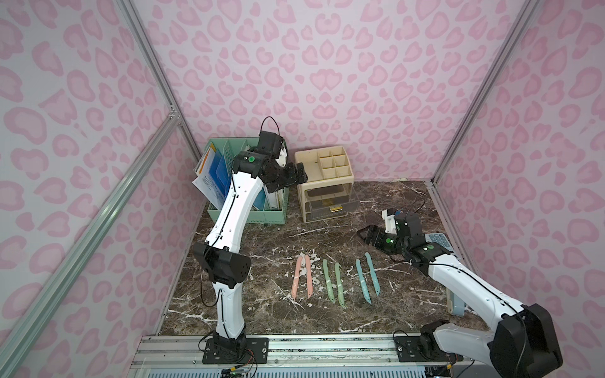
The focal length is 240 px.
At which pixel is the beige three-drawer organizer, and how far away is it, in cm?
(327, 192), 97.3 cm
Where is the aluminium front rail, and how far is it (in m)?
(177, 352), 0.765 m
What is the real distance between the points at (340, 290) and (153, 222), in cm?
72.1
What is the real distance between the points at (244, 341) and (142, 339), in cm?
38.5
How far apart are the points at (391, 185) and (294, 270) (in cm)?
66.4
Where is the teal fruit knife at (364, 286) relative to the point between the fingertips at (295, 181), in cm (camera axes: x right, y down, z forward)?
25.6, 38.6, 6.1
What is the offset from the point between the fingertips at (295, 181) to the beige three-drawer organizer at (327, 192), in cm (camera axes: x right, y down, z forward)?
12.3, 3.2, 15.3
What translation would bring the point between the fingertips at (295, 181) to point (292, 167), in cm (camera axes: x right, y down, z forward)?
-0.2, -3.5, -10.3
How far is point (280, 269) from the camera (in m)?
0.934
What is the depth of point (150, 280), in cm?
82.6
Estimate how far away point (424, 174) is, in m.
1.259
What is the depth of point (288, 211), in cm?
111.7
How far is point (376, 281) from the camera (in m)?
0.891
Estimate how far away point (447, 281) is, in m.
0.539
